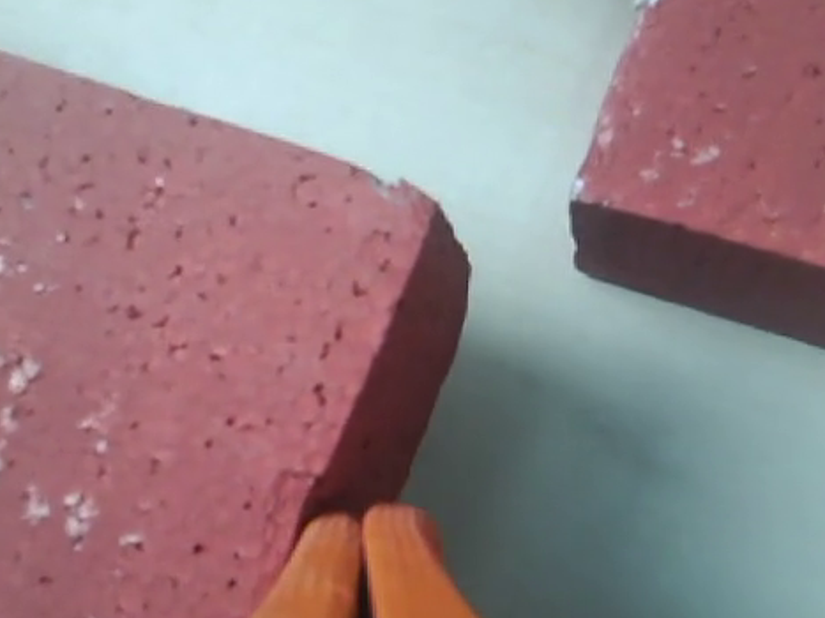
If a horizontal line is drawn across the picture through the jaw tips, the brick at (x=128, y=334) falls above it.
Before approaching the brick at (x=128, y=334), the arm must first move 35 mm left and 28 mm up.
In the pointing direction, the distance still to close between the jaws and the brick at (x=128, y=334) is 19 mm.
